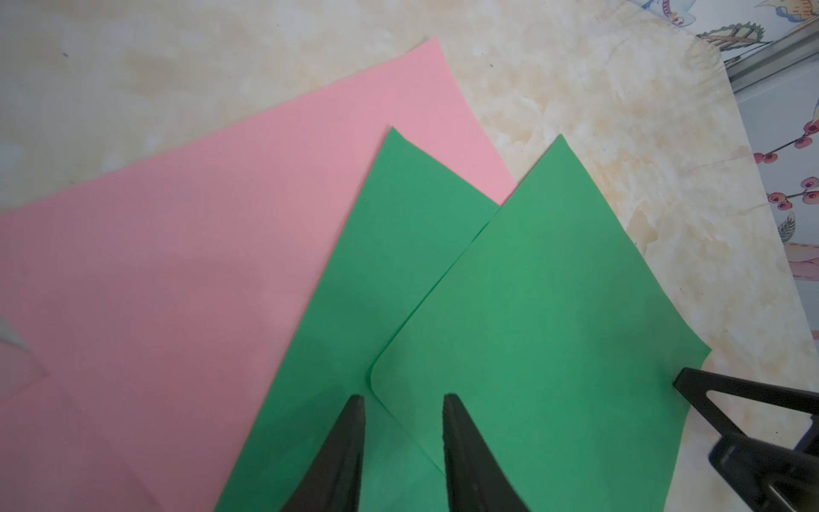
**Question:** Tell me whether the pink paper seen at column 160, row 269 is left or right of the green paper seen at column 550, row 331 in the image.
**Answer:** Left

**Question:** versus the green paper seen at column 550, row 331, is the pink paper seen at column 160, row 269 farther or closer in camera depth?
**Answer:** Closer

